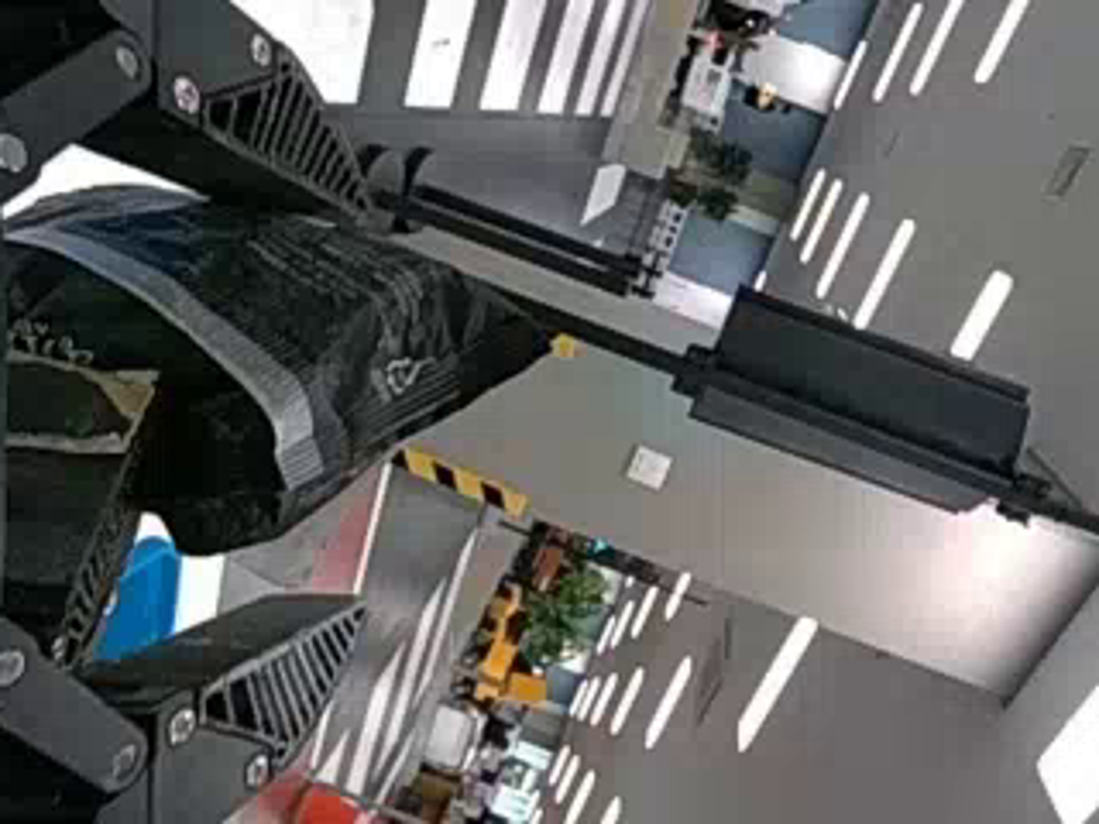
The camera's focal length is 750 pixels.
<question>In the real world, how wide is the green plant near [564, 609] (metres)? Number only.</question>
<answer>0.74</answer>
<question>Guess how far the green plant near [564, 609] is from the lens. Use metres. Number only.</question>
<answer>8.36</answer>
